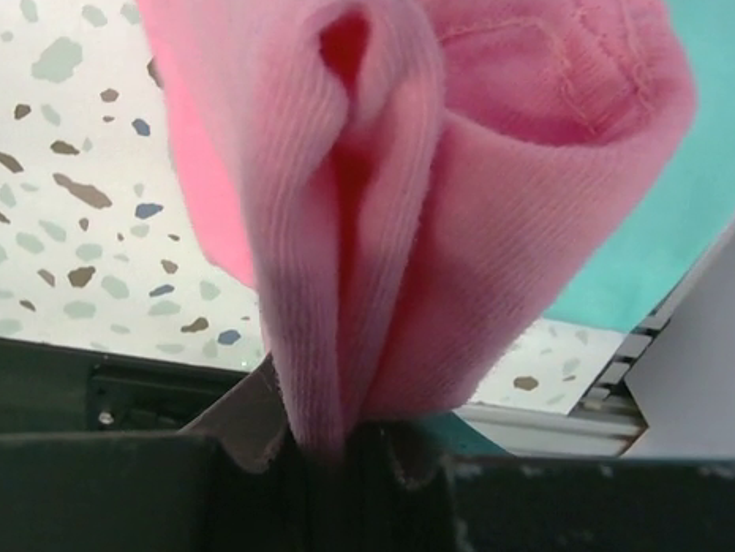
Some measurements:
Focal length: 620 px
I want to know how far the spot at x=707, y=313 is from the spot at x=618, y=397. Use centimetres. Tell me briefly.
Around 10.6 cm, point to point.
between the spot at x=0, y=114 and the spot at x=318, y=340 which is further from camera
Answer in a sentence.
The spot at x=0, y=114 is further.
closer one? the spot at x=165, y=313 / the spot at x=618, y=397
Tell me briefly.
Going with the spot at x=165, y=313.
